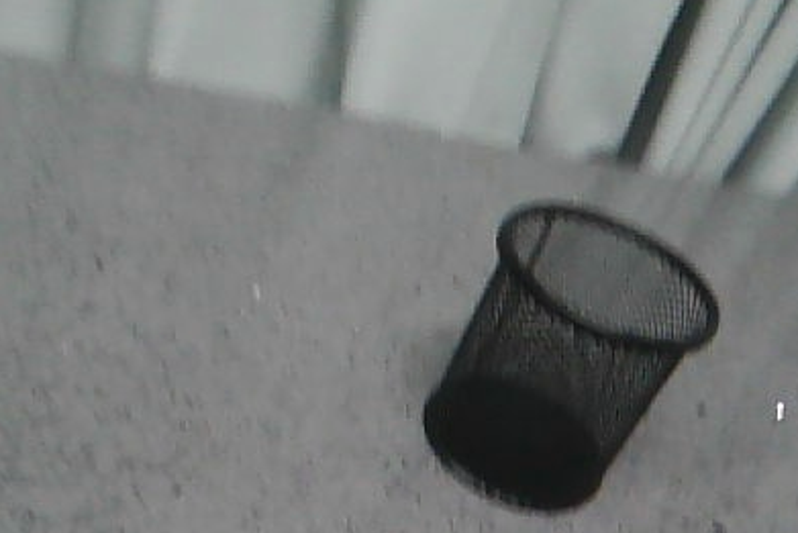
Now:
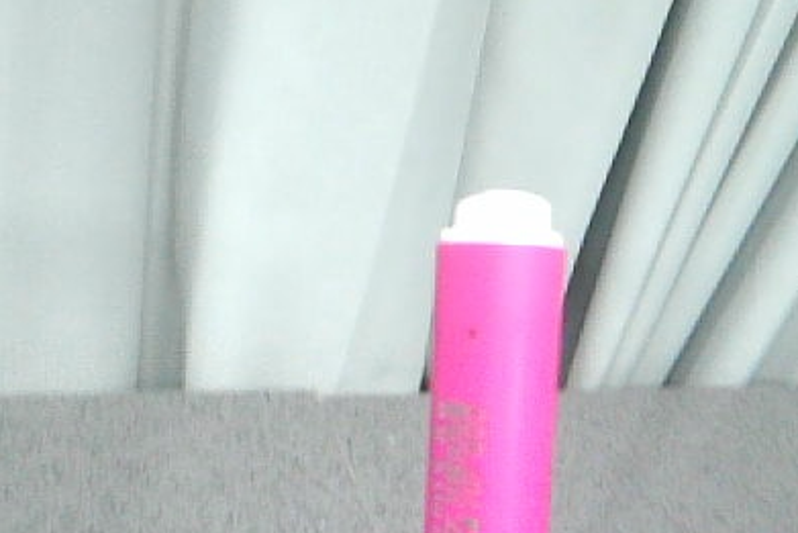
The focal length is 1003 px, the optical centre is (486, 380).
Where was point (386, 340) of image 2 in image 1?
[502, 89]
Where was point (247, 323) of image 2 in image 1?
[396, 56]
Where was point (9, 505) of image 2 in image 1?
[223, 152]
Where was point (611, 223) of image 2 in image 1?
[690, 24]
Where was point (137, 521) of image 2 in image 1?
[315, 180]
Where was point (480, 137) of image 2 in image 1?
out of view
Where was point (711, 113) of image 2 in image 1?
out of view
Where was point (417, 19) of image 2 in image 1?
out of view
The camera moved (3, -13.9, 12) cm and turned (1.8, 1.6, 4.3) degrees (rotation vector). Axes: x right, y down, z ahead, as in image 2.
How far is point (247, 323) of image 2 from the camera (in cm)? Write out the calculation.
Match in image 1: (396, 56)
Lens distortion: small
Corrected for the turn = (396, 56) rotated by (-1.8, -1.6, -4.3) degrees = (346, 98)
Shift in y = 98 - 323 = -225 px
Pixels from centre = 98 - 380 = -282 px
Depth = (focal length × move down - pixels from centre × move ahead) / shift = (1003 × (-13.9) - (-282) × 12) / (-225) = (-13941.7 - (-3384)) / (-225) = -10557.7 / (-225) = 46.9 cm
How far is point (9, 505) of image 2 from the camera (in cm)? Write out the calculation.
Match in image 1: (223, 152)
Lens distortion: small
Corrected for the turn = (223, 152) rotated by (-1.8, -1.6, -4.3) degrees = (179, 205)
Shift in y = 205 - 505 = -300 px
Pixels from centre = 205 - 380 = -175 px
Depth = (focal length × move down - pixels from centre × move ahead) / shift = (1003 × (-13.9) - (-175) × 12) / (-300) = (-13941.7 - (-2100)) / (-300) = -11841.7 / (-300) = 39.5 cm
